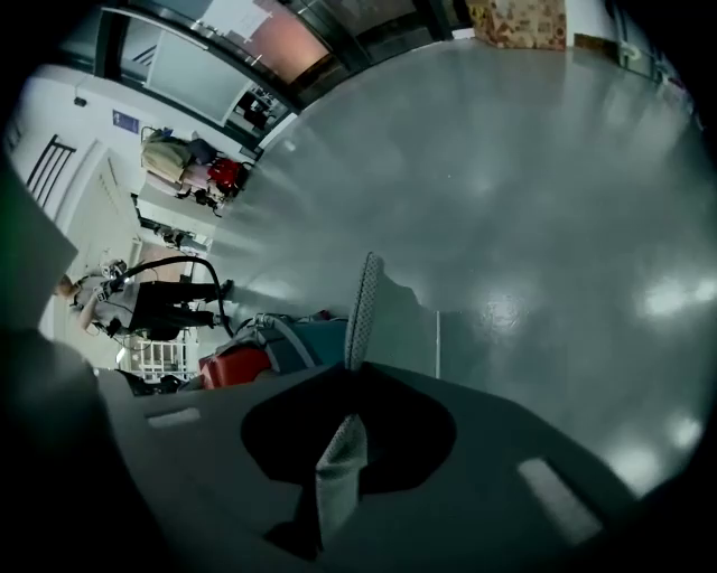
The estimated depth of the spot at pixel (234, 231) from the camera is 59in.
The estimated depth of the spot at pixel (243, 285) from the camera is 43in.
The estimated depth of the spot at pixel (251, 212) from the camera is 51in.
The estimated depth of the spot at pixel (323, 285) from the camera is 25in.
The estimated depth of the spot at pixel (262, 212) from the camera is 45in.
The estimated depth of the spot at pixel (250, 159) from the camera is 66in.
